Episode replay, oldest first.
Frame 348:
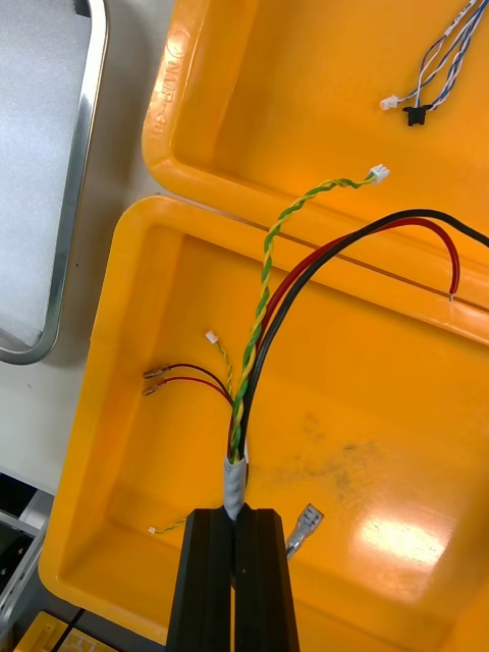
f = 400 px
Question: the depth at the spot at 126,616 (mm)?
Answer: approx. 293 mm

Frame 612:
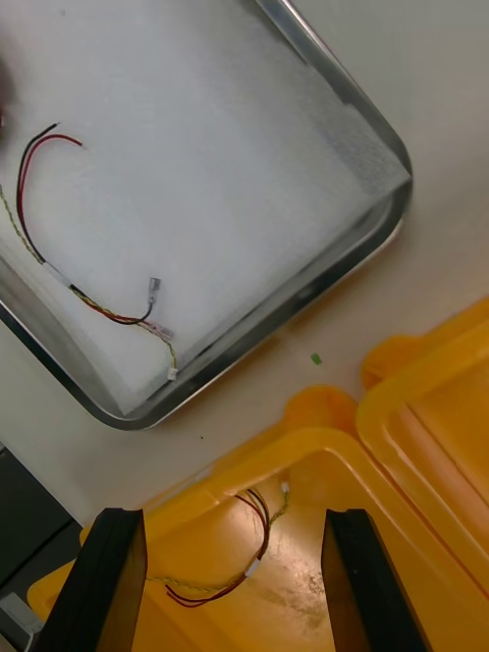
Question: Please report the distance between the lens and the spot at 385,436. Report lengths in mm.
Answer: approx. 204 mm

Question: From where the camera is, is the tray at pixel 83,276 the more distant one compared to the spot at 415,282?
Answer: yep

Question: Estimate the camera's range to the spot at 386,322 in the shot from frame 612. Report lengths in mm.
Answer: approx. 253 mm

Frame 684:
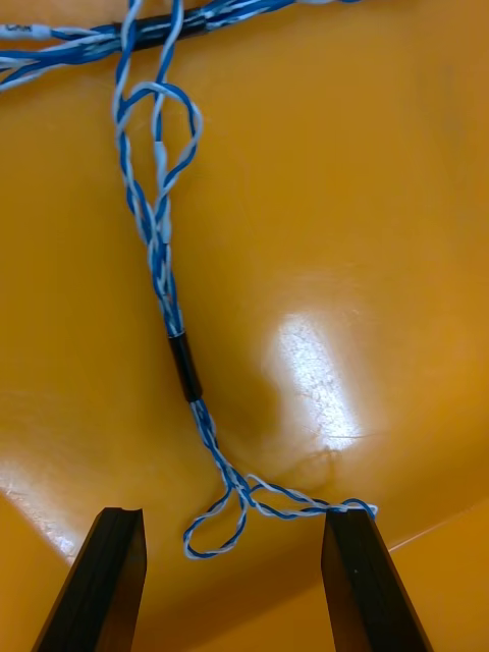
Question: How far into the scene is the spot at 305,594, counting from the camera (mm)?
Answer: approx. 153 mm

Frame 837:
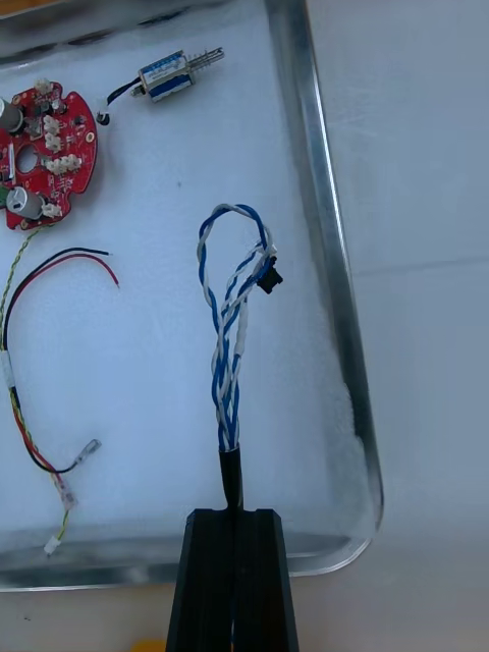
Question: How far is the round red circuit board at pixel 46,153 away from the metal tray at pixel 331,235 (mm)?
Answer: approx. 183 mm

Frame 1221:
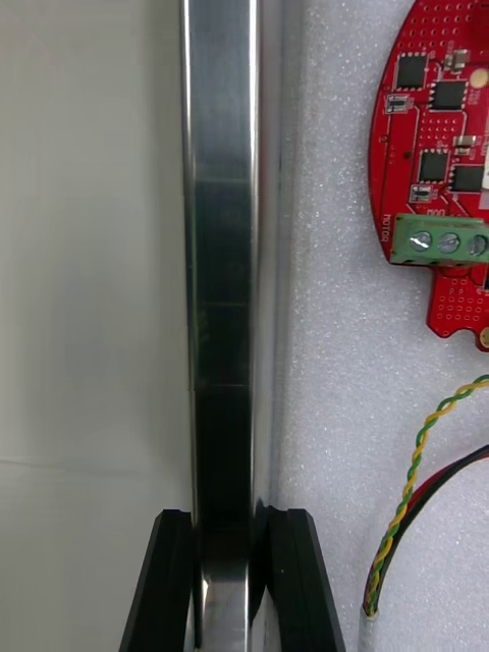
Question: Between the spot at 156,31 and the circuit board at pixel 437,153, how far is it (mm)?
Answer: approx. 65 mm

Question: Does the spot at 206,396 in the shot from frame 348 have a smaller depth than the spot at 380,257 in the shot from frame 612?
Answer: nope

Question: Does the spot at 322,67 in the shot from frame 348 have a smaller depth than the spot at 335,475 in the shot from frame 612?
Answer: yep

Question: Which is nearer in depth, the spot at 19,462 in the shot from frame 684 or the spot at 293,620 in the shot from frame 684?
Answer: the spot at 19,462 in the shot from frame 684

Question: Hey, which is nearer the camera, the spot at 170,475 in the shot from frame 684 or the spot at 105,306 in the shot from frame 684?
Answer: the spot at 105,306 in the shot from frame 684

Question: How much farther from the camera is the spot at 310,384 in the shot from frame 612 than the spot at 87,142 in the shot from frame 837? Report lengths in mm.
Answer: 37 mm

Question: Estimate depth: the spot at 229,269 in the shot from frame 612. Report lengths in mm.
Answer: approx. 256 mm

